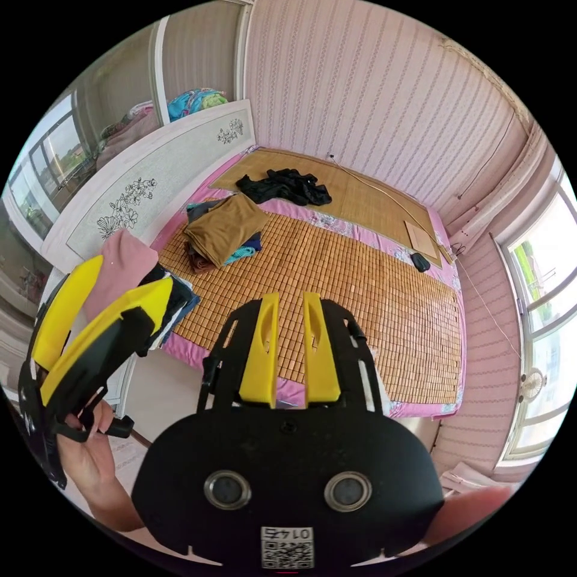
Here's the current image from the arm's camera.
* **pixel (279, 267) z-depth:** 74.8 centimetres
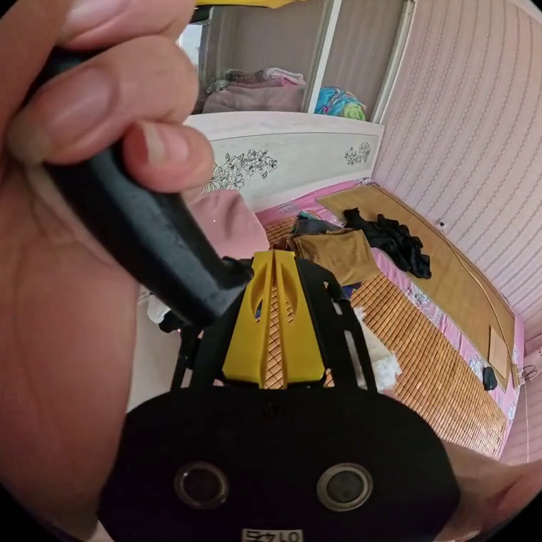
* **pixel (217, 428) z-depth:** 4.3 centimetres
